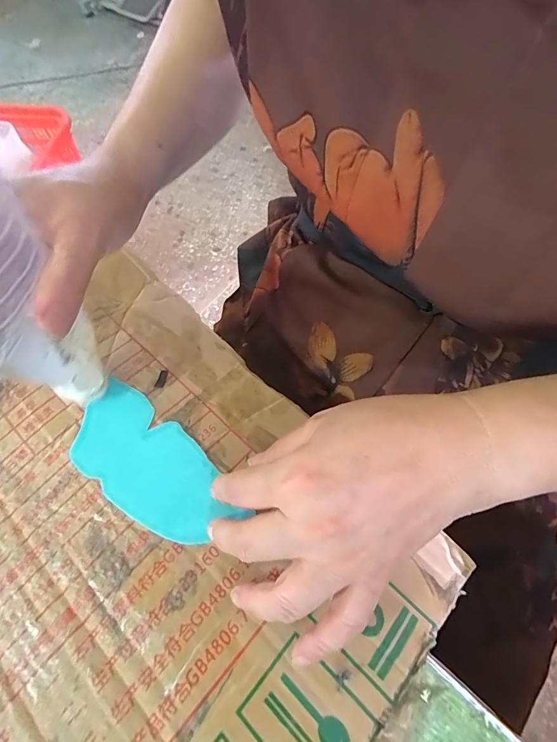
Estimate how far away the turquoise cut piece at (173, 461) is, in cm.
25.8
